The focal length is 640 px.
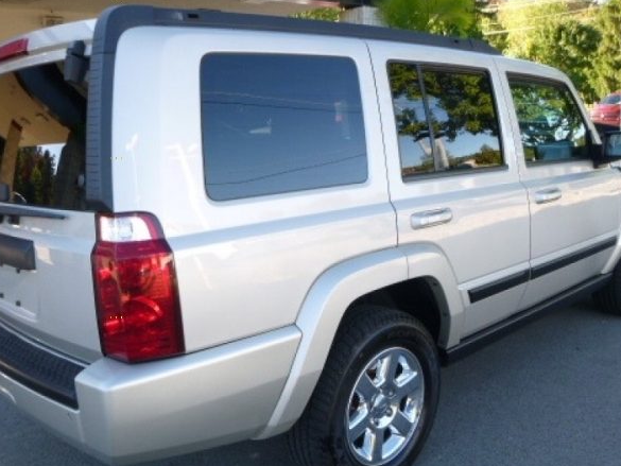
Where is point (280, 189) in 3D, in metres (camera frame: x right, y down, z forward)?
(-0.11, -0.16, 2.44)

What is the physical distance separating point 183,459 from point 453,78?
2381mm

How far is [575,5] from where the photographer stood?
59.9 metres

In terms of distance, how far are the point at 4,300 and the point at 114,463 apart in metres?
0.96

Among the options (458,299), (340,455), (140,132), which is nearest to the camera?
(140,132)

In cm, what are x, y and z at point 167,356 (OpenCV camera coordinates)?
(-48, 42, 216)

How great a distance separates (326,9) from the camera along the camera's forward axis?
12.6 meters

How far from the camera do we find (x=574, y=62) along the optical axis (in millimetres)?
37881

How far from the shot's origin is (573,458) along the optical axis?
10.0 ft

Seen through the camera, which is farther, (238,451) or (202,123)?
(238,451)

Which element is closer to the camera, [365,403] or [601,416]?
[365,403]

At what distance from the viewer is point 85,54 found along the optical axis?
7.33 feet

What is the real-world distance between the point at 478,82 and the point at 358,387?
1.78 m

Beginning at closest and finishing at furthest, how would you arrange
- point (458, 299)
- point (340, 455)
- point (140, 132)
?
point (140, 132) < point (340, 455) < point (458, 299)

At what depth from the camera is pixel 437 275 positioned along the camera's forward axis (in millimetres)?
2985

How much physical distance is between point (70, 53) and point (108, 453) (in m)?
1.37

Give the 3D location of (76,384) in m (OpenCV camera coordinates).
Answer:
(-0.79, 0.51, 2.18)

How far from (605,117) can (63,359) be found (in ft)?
82.8

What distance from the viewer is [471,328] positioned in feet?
11.1

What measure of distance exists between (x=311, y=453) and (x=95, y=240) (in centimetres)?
126

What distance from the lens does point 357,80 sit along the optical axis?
110 inches

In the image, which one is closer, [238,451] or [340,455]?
[340,455]

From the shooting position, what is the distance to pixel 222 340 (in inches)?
88.9
